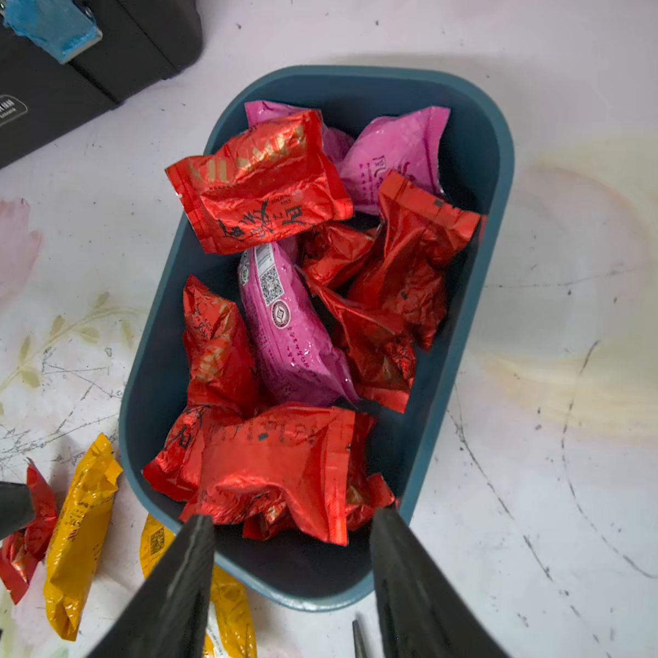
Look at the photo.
Q: Camera's-eye view: which sideways move, left or right, would risk hitting the yellow-orange packet seen at (83,522)?
A: left
Q: Turning the photo upside down by spinning it 180 degrees, on which side would the yellow-orange packet seen at (83,522) appear, right or left?
A: right
